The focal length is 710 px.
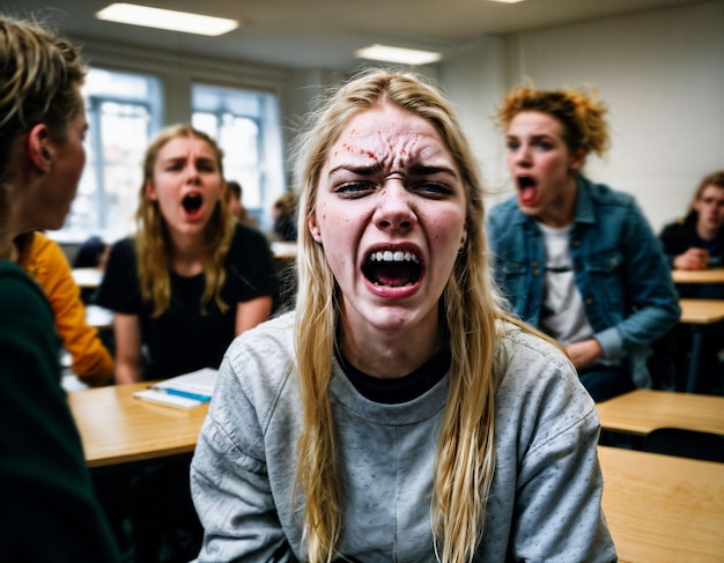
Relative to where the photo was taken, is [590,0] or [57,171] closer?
[57,171]

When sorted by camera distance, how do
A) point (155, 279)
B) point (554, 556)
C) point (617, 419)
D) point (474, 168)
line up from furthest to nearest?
point (155, 279), point (617, 419), point (474, 168), point (554, 556)

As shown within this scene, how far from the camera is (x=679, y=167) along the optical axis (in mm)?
4391

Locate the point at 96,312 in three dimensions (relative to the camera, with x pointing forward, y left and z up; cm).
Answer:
(412, 153, -18)

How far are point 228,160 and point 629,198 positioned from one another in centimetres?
313

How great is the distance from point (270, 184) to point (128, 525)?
304 cm

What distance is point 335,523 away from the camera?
1272 millimetres

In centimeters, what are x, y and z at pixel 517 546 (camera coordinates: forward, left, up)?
(124, -27, -46)

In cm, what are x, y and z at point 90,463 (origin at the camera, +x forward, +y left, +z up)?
(172, 65, -44)

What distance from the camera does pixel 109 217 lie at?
17.9ft

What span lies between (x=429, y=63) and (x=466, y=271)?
3526 millimetres

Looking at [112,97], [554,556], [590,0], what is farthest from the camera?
[112,97]

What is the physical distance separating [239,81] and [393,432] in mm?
4294

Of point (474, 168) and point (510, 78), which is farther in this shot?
point (510, 78)

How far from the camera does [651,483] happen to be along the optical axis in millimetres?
1580

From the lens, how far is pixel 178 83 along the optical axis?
5.07m

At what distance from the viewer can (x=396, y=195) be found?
1278 mm

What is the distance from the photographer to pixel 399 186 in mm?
1287

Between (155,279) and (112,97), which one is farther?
(112,97)

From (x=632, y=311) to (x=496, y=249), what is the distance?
60cm

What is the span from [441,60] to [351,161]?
357 cm

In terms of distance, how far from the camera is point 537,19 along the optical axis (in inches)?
173

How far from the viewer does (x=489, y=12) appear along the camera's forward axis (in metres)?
4.48
